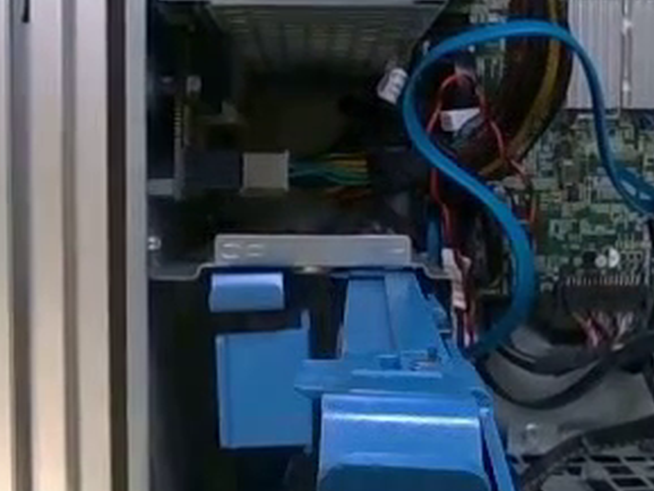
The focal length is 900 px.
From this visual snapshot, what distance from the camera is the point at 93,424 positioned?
358mm

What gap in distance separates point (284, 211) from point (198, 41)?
0.211 feet

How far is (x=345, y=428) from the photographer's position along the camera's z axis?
11.5 centimetres

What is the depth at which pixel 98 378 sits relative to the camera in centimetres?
35.8

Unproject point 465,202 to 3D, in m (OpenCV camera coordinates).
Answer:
(0.043, -0.014, 0.281)

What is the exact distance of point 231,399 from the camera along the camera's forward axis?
0.665 feet

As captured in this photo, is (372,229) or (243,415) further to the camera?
(372,229)

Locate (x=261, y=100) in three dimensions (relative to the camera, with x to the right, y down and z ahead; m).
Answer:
(-0.024, -0.053, 0.328)

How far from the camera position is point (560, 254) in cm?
34.1

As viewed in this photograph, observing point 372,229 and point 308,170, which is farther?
point 372,229

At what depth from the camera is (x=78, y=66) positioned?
35.1cm

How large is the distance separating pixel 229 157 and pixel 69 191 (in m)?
0.152

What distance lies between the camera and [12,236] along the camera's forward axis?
35.3 cm

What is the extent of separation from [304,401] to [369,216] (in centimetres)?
10.1

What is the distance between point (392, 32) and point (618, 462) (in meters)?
0.197

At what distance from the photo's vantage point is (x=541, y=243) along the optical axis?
33.9 centimetres

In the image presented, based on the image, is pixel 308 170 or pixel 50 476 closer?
pixel 308 170
